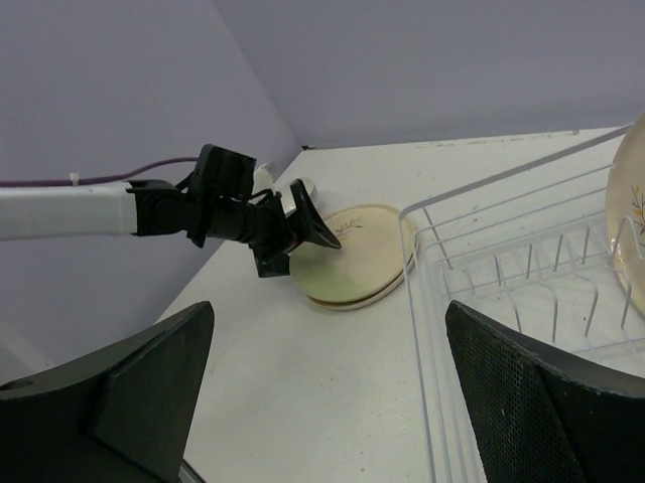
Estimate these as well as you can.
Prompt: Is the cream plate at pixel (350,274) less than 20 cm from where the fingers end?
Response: no

